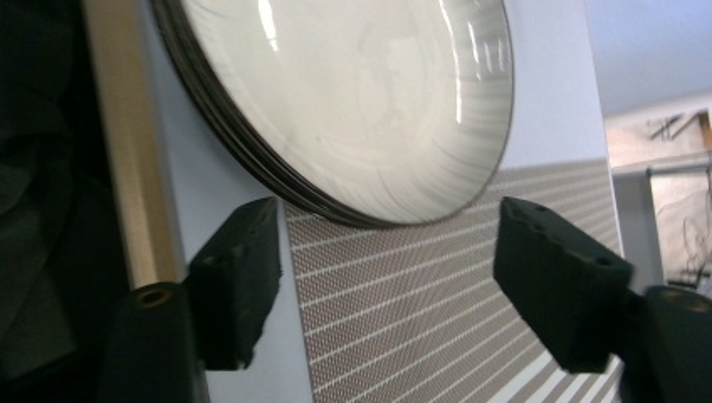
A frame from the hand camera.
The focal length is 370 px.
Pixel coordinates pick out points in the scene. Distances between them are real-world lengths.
Measure how far the point at (602, 343) and the point at (212, 177) are from each other. Answer in a sentence.

The vector from the point at (602, 343) to the point at (212, 177) has a length of 5.2in.

Measure how far the point at (200, 170) and the point at (680, 145) are from each other. Answer in a sentence.

The vector from the point at (200, 170) to the point at (680, 145) has a length of 127.5in.

Measure how far the point at (309, 89) and the point at (472, 370) are from each other. Answer in a sentence.

The vector from the point at (309, 89) to the point at (472, 370) has a length of 8.1in.

Find the depth of the point at (472, 370). Answer in a sentence.

In camera coordinates, the point at (472, 370) has a depth of 9.5in.

